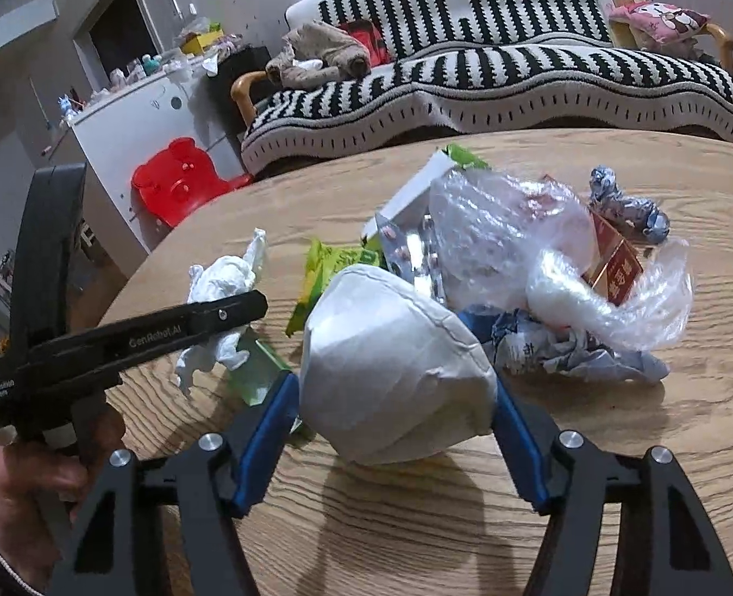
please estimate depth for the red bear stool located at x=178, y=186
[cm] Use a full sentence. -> Along the camera's viewing axis, the red bear stool located at x=178, y=186 is 108.9 centimeters out.
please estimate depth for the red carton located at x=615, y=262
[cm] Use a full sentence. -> Along the camera's viewing axis, the red carton located at x=615, y=262 is 15.5 centimeters out.
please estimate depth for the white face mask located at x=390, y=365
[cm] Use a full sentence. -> Along the camera's viewing axis, the white face mask located at x=390, y=365 is 10.2 centimeters out.
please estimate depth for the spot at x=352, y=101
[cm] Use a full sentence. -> Along the camera's viewing axis, the spot at x=352, y=101 is 80.7 centimeters out.
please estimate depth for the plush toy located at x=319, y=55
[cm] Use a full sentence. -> Along the camera's viewing axis, the plush toy located at x=319, y=55 is 99.6 centimeters out.
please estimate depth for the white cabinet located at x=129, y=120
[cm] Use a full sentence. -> Along the camera's viewing axis, the white cabinet located at x=129, y=120 is 92.4 centimeters out.
